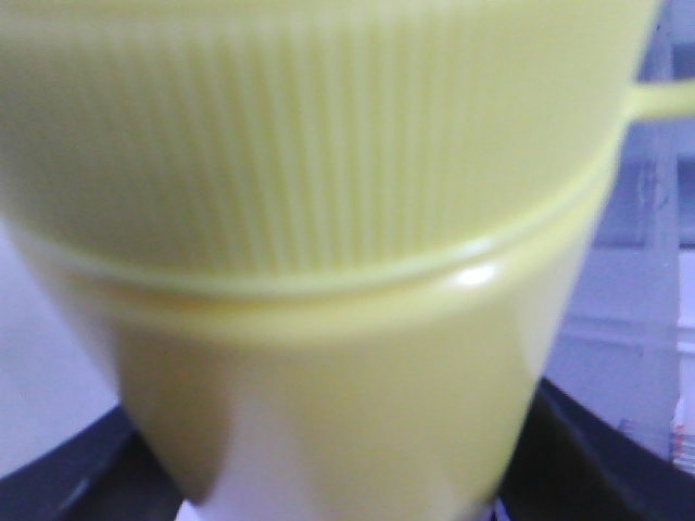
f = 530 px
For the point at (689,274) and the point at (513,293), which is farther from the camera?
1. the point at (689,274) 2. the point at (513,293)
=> 1. the point at (689,274)
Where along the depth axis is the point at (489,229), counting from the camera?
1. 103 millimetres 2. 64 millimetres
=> 2. 64 millimetres
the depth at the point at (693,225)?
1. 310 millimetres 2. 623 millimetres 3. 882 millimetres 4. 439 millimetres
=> 3. 882 millimetres
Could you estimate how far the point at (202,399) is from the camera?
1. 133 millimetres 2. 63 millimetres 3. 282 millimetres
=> 2. 63 millimetres
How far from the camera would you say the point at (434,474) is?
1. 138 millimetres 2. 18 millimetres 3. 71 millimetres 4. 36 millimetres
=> 3. 71 millimetres
